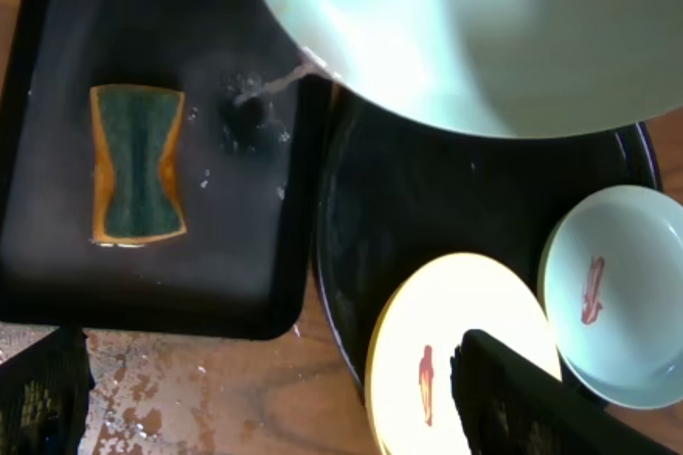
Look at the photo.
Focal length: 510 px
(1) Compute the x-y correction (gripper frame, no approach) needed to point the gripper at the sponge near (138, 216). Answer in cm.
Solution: left: 7.6cm, then down: 7.6cm
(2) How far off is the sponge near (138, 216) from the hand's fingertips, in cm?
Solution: 21.0cm
